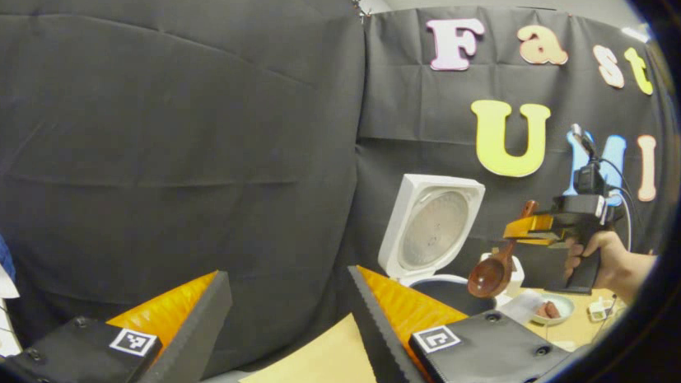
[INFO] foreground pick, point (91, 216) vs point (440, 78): Point (91, 216).
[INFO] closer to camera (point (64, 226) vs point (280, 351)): Point (64, 226).
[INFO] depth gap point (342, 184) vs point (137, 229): 71.5 centimetres.
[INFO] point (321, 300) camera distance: 123.0 centimetres.
